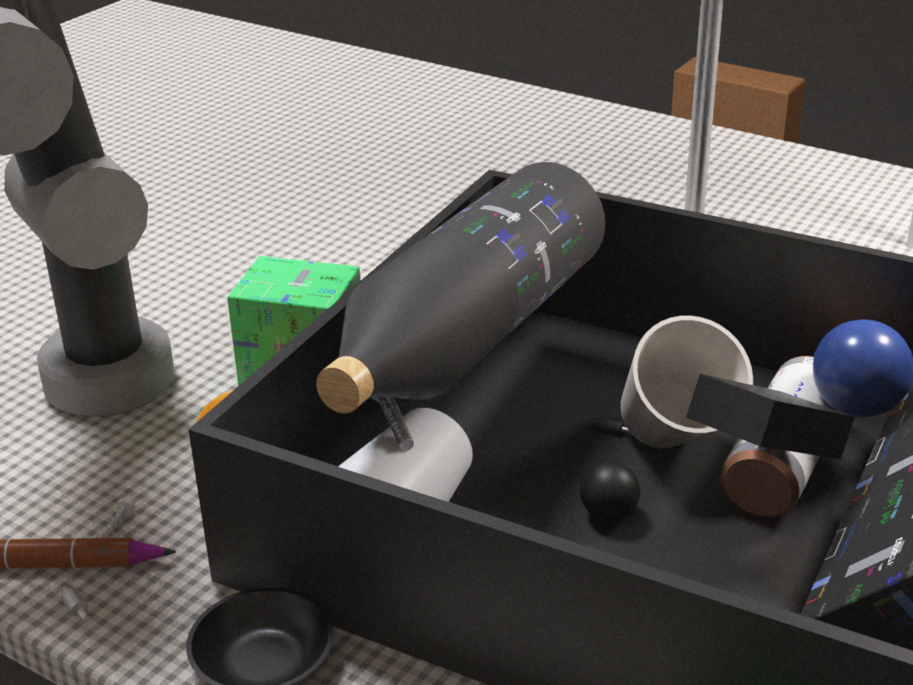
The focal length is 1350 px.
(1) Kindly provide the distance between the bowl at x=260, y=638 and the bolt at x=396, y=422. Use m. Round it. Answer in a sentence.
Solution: The straight-line distance between the bowl at x=260, y=638 and the bolt at x=396, y=422 is 0.16 m.
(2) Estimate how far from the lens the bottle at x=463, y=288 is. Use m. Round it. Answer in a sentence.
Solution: The distance between the camera and the bottle at x=463, y=288 comes out to 0.85 m.
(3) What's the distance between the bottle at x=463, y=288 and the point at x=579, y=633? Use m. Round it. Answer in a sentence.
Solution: The distance separating the bottle at x=463, y=288 and the point at x=579, y=633 is roughly 0.24 m.
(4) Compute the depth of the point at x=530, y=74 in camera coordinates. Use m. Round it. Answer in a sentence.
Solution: The picture puts the point at x=530, y=74 at a depth of 3.85 m.
